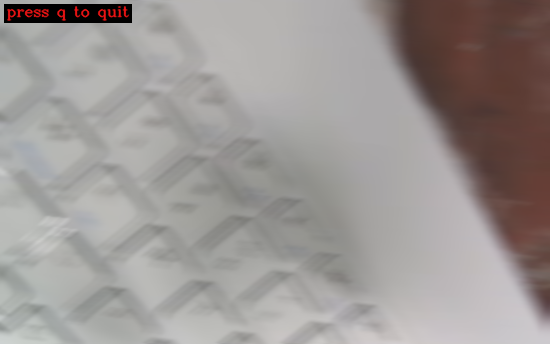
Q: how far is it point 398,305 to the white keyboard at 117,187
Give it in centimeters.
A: 7.6
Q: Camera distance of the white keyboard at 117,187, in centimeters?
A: 10.8
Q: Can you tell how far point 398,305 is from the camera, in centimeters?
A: 12.3
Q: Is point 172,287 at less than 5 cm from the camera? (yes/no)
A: no
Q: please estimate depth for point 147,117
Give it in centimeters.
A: 10.6
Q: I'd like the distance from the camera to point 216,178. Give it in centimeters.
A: 11.1
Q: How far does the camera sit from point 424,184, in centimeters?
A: 11.8
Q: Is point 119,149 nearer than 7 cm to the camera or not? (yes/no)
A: no
